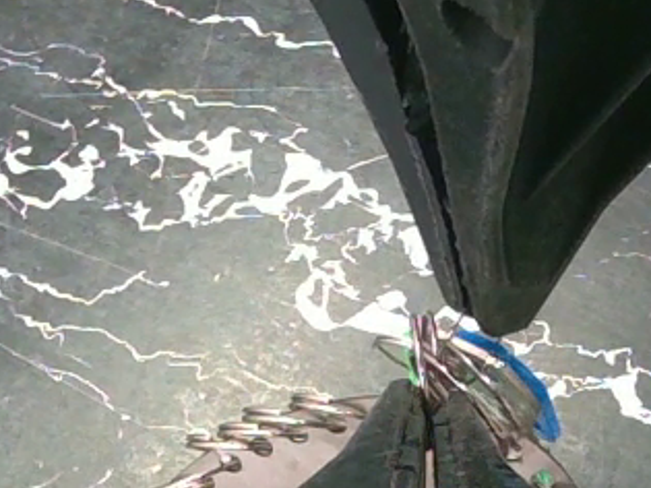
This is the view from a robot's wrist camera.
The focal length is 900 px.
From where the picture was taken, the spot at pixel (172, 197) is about 13 inches away.
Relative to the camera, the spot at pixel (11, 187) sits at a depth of 13 inches.
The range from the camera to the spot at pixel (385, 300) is 11 inches.
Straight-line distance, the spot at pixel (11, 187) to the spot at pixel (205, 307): 4 inches.
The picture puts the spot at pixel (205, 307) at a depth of 12 inches.
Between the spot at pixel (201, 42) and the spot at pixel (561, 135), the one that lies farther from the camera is the spot at pixel (201, 42).
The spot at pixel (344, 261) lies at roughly 12 inches from the camera.
